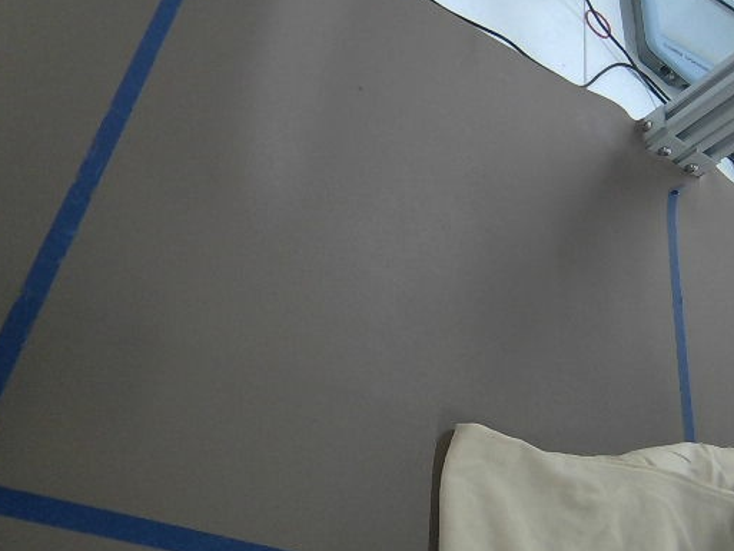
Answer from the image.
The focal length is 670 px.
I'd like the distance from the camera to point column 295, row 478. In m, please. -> 0.304 meters
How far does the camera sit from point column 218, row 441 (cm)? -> 29.5 centimeters
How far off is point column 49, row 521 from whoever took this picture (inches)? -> 10.0 inches
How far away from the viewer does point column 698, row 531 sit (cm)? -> 39.4 centimeters
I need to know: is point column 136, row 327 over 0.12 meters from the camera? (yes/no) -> yes
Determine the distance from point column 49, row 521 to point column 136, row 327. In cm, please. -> 8.7 centimeters
